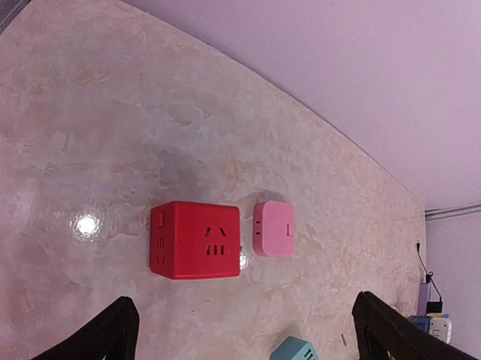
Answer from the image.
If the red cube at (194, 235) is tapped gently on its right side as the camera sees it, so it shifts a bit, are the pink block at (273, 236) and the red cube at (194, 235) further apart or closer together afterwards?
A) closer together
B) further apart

B) further apart

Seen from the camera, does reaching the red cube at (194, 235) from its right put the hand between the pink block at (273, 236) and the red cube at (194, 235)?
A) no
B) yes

B) yes

